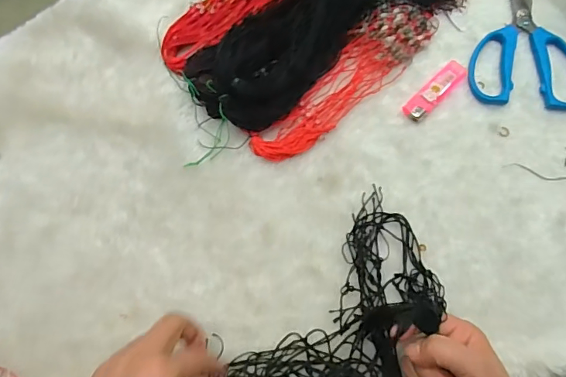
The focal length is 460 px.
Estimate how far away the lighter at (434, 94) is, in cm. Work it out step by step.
Edge pixels: (408, 117), (461, 64)
Physical size ~ 7.8 cm
Size in pixels = sqrt((461 - 408)**2 + (117 - 64)**2) = 75 px
Distance = focal length * physical size / size in pixels = 460 * 7.8 / 75 = 47.8 cm
